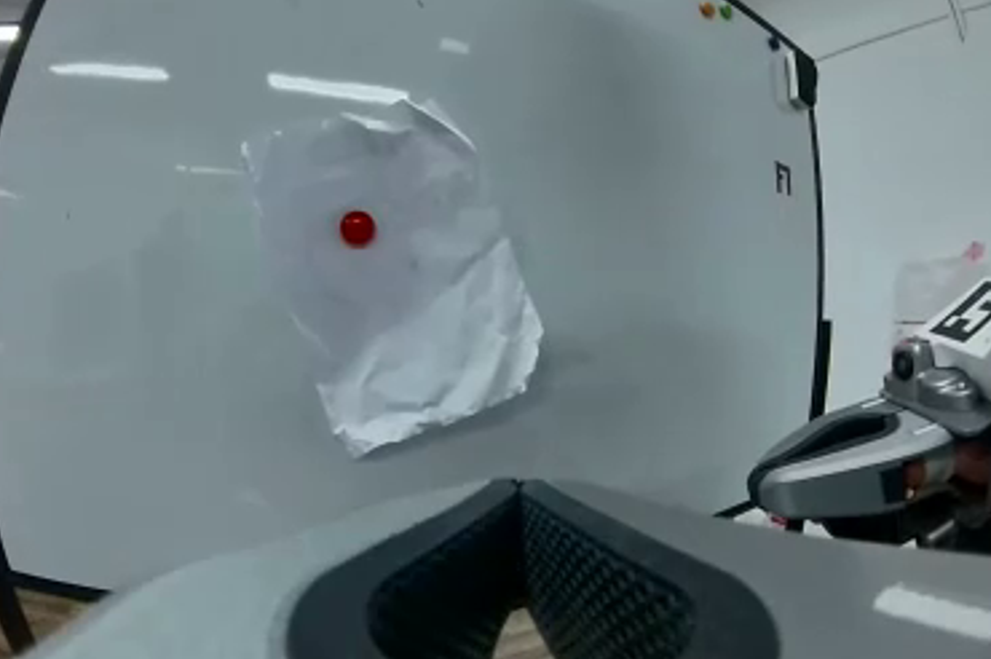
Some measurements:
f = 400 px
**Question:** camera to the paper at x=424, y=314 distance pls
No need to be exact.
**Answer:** about 36 cm

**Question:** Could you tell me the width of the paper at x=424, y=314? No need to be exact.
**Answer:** about 21 cm

